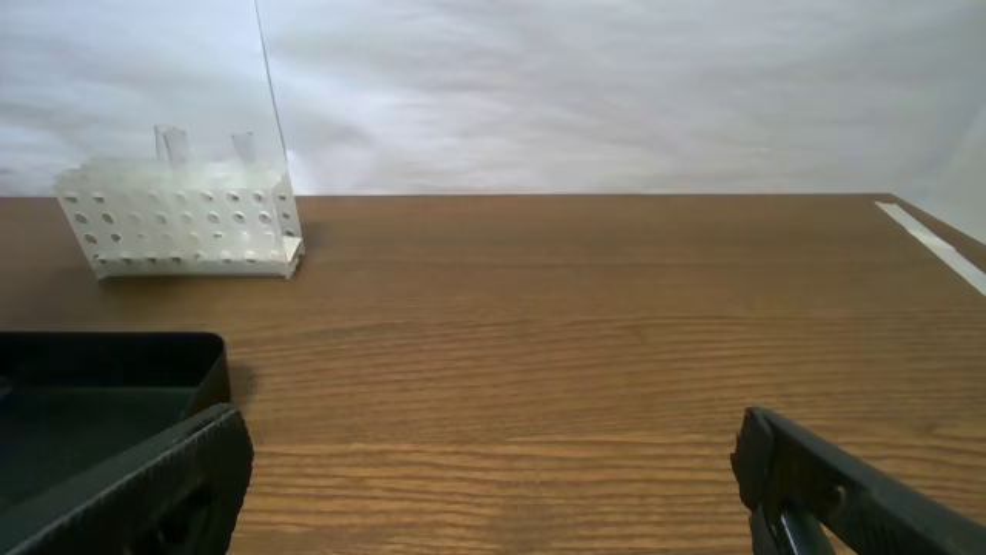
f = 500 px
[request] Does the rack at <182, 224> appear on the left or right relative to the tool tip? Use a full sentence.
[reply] Horizontally, the rack at <182, 224> is offset from the gripper to the left.
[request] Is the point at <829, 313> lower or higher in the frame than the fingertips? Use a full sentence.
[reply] The point at <829, 313> is higher in the frame.
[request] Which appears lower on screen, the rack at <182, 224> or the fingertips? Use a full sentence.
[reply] The fingertips are lower in the shot.
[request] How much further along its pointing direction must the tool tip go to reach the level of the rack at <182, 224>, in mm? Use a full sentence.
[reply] To be level with the rack at <182, 224>, the gripper must still advance 298 mm.
